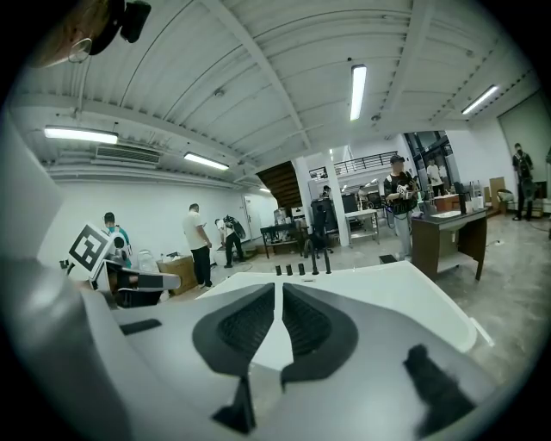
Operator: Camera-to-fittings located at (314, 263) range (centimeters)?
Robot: 92
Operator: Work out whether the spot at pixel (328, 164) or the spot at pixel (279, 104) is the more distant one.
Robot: spot at pixel (328, 164)
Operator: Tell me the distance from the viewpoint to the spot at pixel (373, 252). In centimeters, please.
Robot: 225
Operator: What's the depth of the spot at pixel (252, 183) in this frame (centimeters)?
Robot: 508
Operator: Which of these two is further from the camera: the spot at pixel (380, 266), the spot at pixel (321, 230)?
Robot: spot at pixel (321, 230)
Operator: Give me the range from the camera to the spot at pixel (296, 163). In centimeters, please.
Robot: 382
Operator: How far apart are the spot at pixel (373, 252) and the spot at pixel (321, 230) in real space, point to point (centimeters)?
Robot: 118
